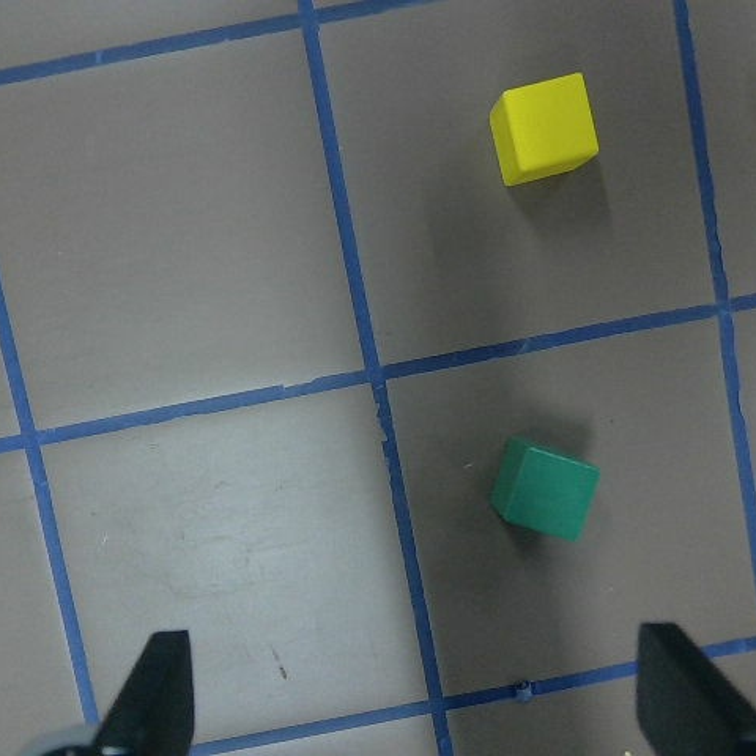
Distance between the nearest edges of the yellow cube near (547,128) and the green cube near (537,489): 16 centimeters
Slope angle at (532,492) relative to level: 1°
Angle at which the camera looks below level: 85°
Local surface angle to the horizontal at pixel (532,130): 1°
